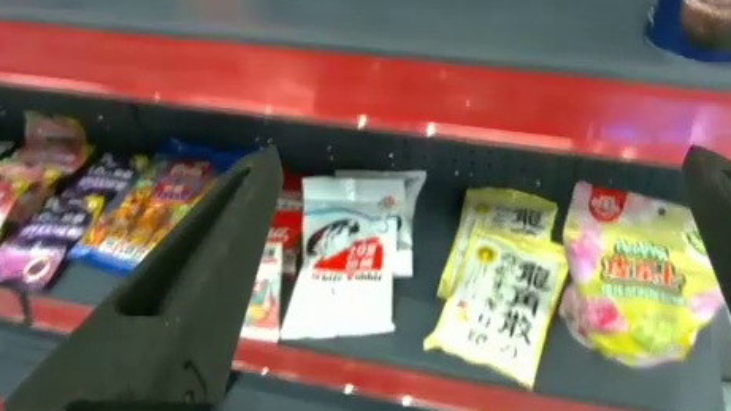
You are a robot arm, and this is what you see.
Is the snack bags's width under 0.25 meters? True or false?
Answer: true
